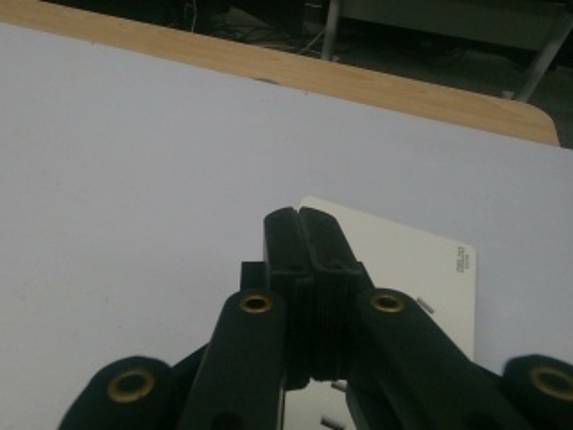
How far apart are point (326, 40) and point (312, 104) in real space, point to point, in inches? 57.4 inches
Is point (312, 104) less than 30 inches from the camera? Write 1 for yes and 0 for no. 1
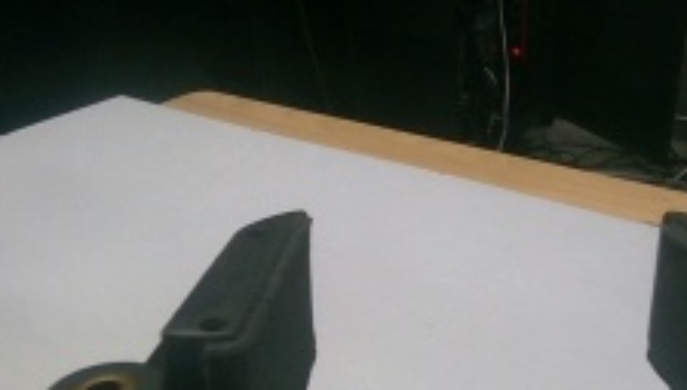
How far apart are point (317, 299) and point (403, 244) in real space, point to point, in inches? 2.9 inches
Is point (430, 357) less than 30 inches from the camera? Write 1 for yes and 0 for no. 1
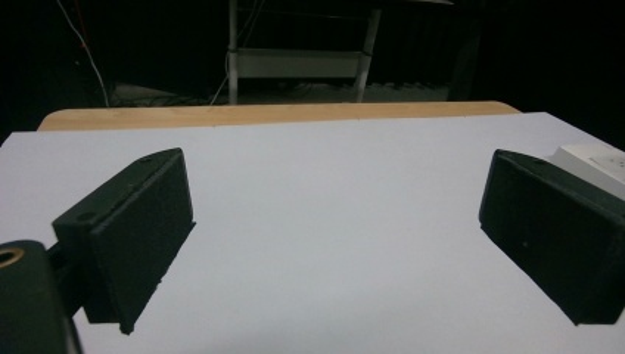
How far apart are point (437, 278) and point (382, 267) in real space, point to point, in inches? 1.7 inches
Is point (330, 121) less than 10 inches from the camera? Write 1 for yes and 0 for no. 0
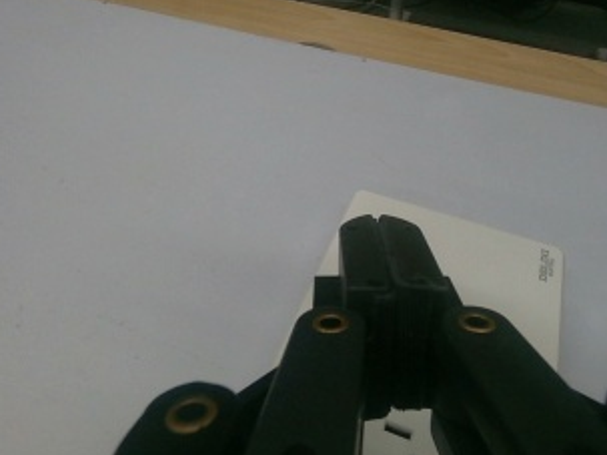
How far apart are point (311, 331) and point (187, 191) in real space, point to point, in inches? 6.2 inches
Is point (369, 325) less than 4.1 inches from the camera? Write 1 for yes and 0 for no. 1
